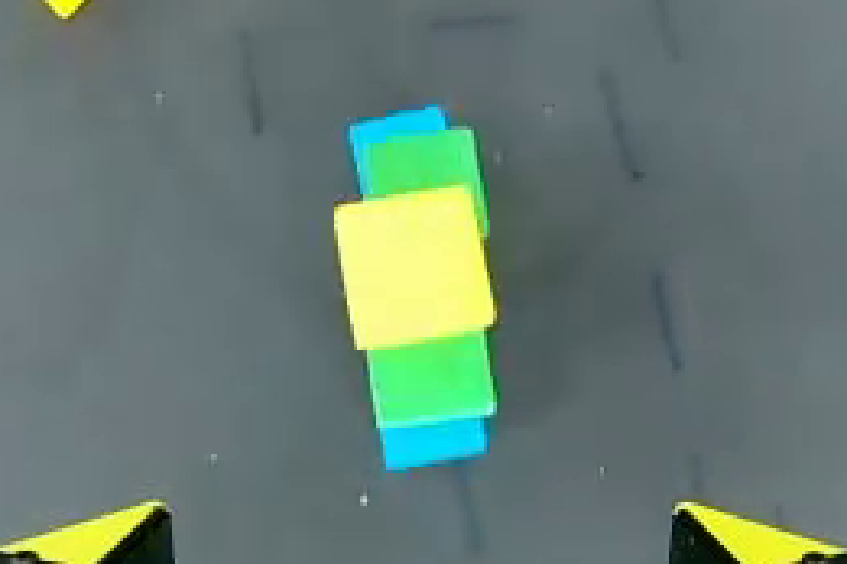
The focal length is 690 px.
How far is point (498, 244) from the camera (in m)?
0.238
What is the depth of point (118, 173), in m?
0.234
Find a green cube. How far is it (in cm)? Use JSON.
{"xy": [429, 160], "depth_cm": 18.0}
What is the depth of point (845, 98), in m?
0.254
